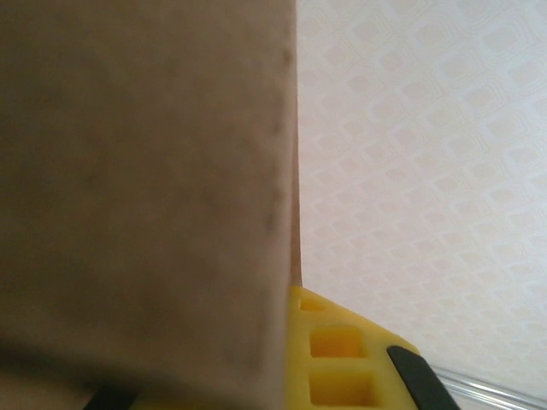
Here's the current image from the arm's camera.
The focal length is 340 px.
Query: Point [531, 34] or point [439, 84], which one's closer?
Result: point [531, 34]
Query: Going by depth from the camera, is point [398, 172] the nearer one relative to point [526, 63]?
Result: no
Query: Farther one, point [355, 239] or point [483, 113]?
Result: point [355, 239]
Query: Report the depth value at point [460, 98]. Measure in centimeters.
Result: 40.4 centimetres
